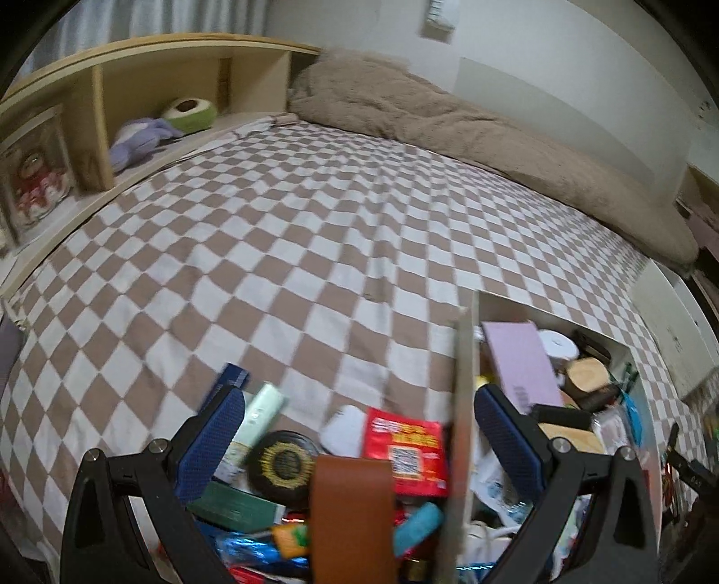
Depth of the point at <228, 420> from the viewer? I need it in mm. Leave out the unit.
92

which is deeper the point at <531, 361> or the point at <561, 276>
point at <561, 276>

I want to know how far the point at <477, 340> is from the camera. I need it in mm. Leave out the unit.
219

